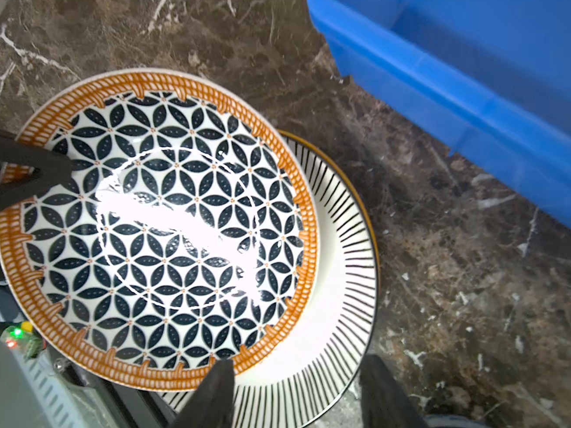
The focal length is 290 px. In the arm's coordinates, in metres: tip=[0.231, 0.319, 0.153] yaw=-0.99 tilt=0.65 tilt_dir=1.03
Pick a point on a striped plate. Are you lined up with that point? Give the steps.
Striped plate: pixel (336, 331)
Going straight down, the gripper lands at: (345, 303)
Offset right in the image ≈ -0.007 m
Offset up in the image ≈ -0.019 m
Image right, in the arm's axes = (cos(yaw), sin(yaw)) = (cos(-0.99), sin(-0.99)) = (0.549, -0.836)
Image up, in the arm's axes = (-sin(yaw), cos(yaw)) = (0.836, 0.549)
Move = offset right × image right + offset up × image up = -0.007 × (0.549, -0.836) + (-0.019) × (0.836, 0.549) = (-0.020, -0.005) m
New position = tip + move = (0.231, 0.319) + (-0.020, -0.005) = (0.211, 0.314) m
Length of the move = √((-0.020)² + (-0.005)²) = 0.021 m
Lined up (within 0.02 m)? 0.021 ≥ 0.02, so no
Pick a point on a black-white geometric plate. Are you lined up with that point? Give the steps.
Black-white geometric plate: pixel (170, 226)
Going straight down, the gripper lands at: (345, 303)
Offset right in the image ≈ -0.120 m
Offset up in the image ≈ 0.048 m
Image right, in the arm's axes = (cos(yaw), sin(yaw)) = (cos(-0.99), sin(-0.99)) = (0.549, -0.836)
Image up, in the arm's axes = (-sin(yaw), cos(yaw)) = (0.836, 0.549)
Move = offset right × image right + offset up × image up = -0.120 × (0.549, -0.836) + 0.048 × (0.836, 0.549) = (-0.026, 0.127) m
New position = tip + move = (0.231, 0.319) + (-0.026, 0.127) = (0.205, 0.446) m
Length of the move = √((-0.026)² + 0.127²) = 0.130 m
Lined up (within 0.02 m)? 0.130 ≥ 0.02, so no
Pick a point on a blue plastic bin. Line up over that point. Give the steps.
Blue plastic bin: pixel (536, 81)
Going straight down, the gripper lands at: (345, 303)
Offset right in the image ≈ 0.128 m
Offset up in the image ≈ 0.138 m
Image right, in the arm's axes = (cos(yaw), sin(yaw)) = (cos(-0.99), sin(-0.99)) = (0.549, -0.836)
Image up, in the arm's axes = (-sin(yaw), cos(yaw)) = (0.836, 0.549)
Move = offset right × image right + offset up × image up = 0.128 × (0.549, -0.836) + 0.138 × (0.836, 0.549) = (0.186, -0.031) m
New position = tip + move = (0.231, 0.319) + (0.186, -0.031) = (0.417, 0.288) m
Length of the move = √(0.186² + (-0.031)²) = 0.189 m
Lined up to begin with (within 0.02 m)? 0.189 ≥ 0.02, so no
